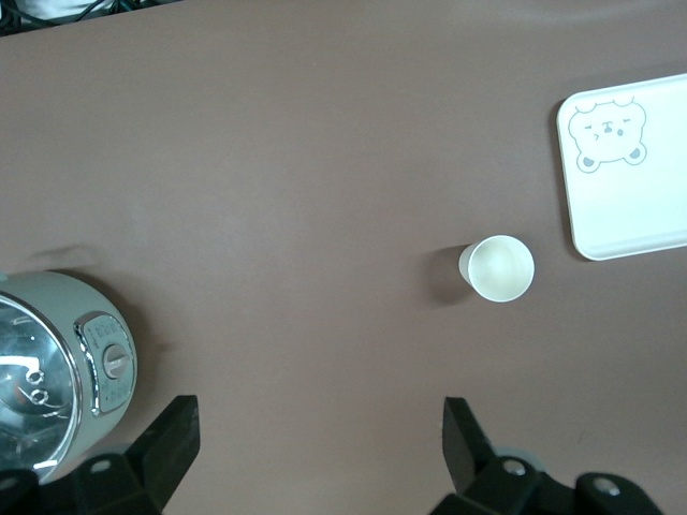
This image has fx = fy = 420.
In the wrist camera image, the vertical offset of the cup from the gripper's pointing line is one inch up.
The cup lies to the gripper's right.
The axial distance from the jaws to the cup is sixteen inches.
